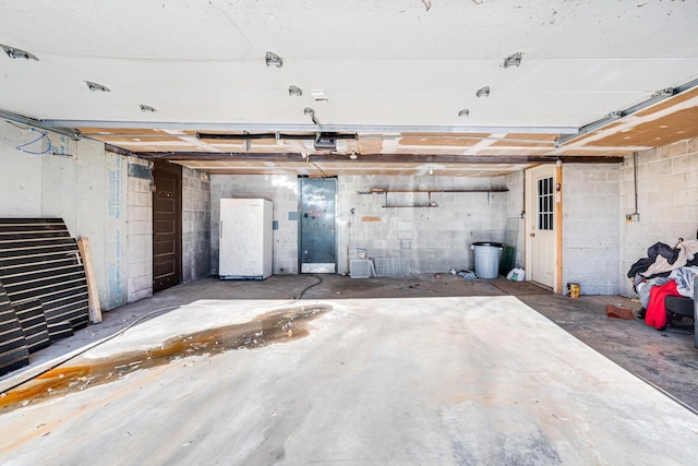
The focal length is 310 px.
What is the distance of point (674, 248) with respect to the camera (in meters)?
3.82

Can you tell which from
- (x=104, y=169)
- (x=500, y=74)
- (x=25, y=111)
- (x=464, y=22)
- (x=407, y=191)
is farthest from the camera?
(x=407, y=191)

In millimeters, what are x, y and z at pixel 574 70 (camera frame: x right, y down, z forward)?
(1584, -1143, 2203)

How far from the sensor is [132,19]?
1.67 m

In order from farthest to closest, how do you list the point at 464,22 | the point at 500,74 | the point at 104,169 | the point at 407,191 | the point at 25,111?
the point at 407,191 → the point at 104,169 → the point at 25,111 → the point at 500,74 → the point at 464,22

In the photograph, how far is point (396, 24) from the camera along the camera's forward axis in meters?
1.71

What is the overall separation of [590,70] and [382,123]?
1831 mm

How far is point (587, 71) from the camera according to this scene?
221 cm

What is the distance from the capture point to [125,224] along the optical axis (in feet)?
14.8

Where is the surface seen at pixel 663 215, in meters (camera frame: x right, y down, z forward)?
(4.36, -0.24, 4.34)

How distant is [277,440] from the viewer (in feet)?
5.83

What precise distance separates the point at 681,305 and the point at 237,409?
14.6ft

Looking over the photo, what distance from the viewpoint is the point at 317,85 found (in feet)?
8.14

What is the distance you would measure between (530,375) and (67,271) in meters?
4.78

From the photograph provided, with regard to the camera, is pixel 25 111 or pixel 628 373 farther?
pixel 25 111

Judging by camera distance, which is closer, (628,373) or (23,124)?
(628,373)

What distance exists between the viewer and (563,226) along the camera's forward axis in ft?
17.0

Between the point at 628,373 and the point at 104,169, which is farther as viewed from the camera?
the point at 104,169

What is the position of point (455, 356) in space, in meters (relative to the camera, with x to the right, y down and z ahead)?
(0.97, 1.13, 2.86)

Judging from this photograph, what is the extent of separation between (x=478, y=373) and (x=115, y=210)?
4.87 meters

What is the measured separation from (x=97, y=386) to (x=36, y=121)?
284 centimetres

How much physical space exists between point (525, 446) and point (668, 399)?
4.24ft

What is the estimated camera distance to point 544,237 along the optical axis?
5660 mm
